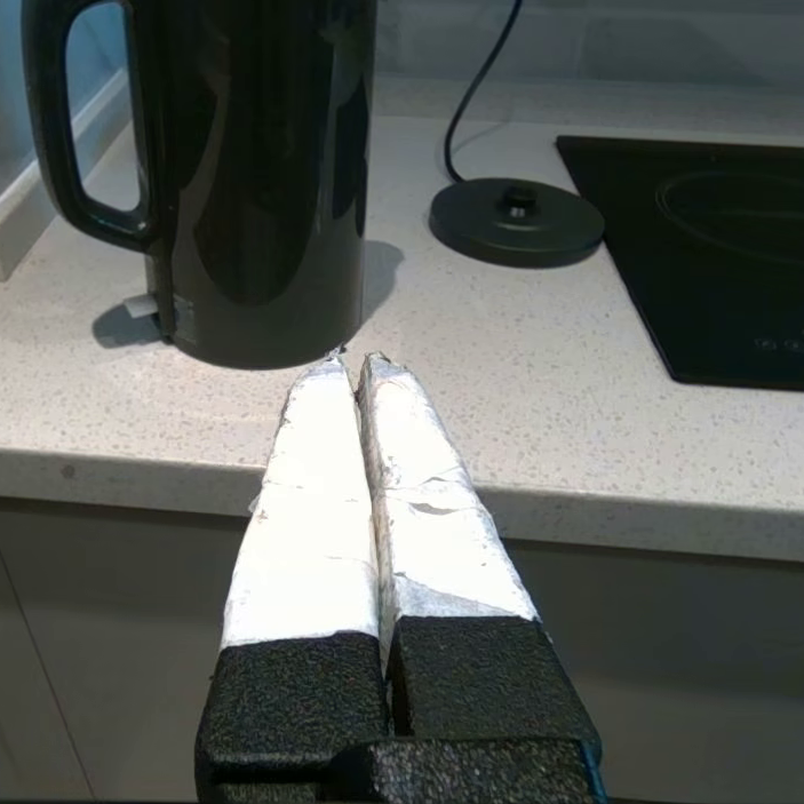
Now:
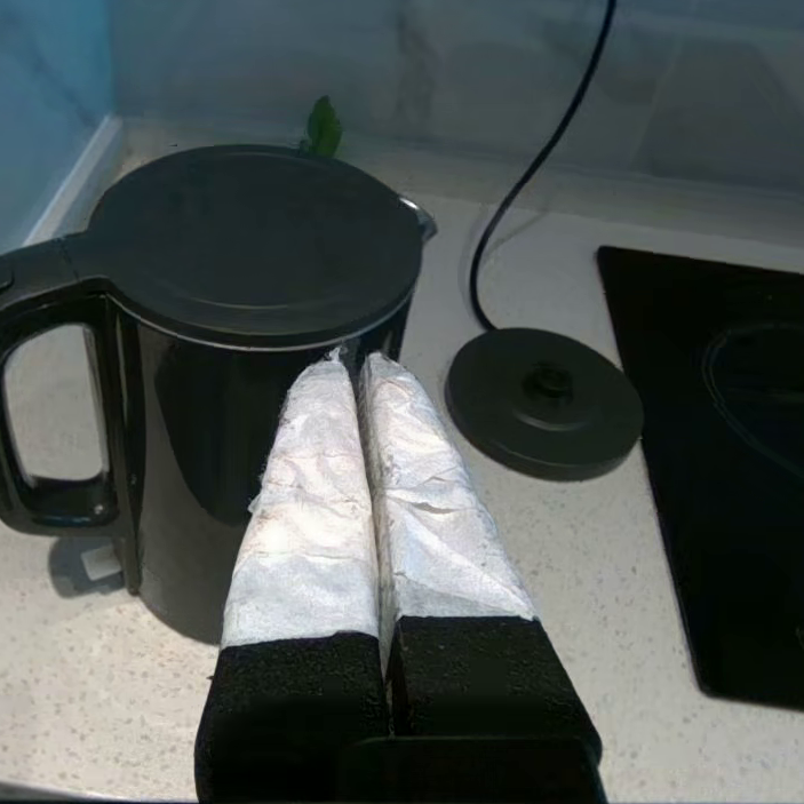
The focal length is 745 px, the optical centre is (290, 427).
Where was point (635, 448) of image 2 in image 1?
[600, 247]
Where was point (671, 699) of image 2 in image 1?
[648, 386]
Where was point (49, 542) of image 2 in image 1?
[92, 319]
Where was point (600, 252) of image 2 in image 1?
[559, 139]
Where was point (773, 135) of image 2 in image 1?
[698, 33]
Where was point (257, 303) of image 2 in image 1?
out of view
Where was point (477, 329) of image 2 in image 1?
[450, 182]
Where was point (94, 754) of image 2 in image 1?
[142, 431]
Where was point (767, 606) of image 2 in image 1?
[727, 328]
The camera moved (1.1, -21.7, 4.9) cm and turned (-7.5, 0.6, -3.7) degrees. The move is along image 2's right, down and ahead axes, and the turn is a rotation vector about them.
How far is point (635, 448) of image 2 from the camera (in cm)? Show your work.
Same point in image 1: (600, 247)
Lens distortion: small
With the camera's turn undone = (600, 247) rotated by (7.5, -0.6, 3.7) degrees = (618, 162)
Shift in y = 162 - 448 = -286 px
Pixels from centre = 162 - 427 = -265 px
Depth = (focal length · move down - pixels from centre · move ahead) / shift = (745 · (-21.7) - (-265) · 4.9) / (-286) = (-16166.5 - (-1298.5)) / (-286) = -14868 / (-286) = 52.0 cm
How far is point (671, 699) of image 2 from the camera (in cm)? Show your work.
Same point in image 1: (648, 386)
Lens distortion: small
With the camera's turn undone = (648, 386) rotated by (7.5, -0.6, 3.7) degrees = (648, 311)
Shift in y = 311 - 699 = -388 px
Pixels from centre = 311 - 427 = -116 px
Depth = (focal length · move down - pixels from centre · move ahead) / shift = (745 · (-21.7) - (-116) · 4.9) / (-388) = (-16166.5 - (-568.4)) / (-388) = -15598.1 / (-388) = 40.2 cm
